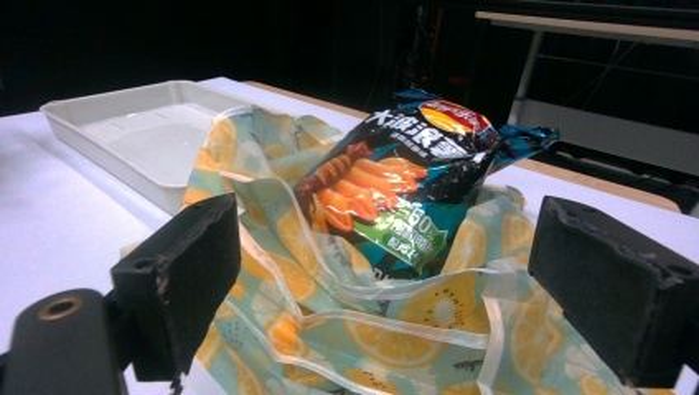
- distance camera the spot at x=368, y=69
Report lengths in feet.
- 5.2 ft.
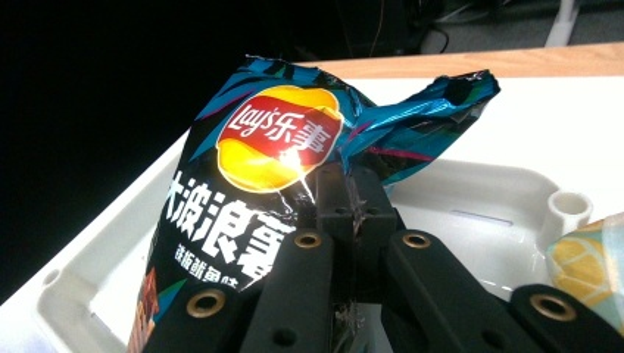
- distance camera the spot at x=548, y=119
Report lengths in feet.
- 0.8 ft.
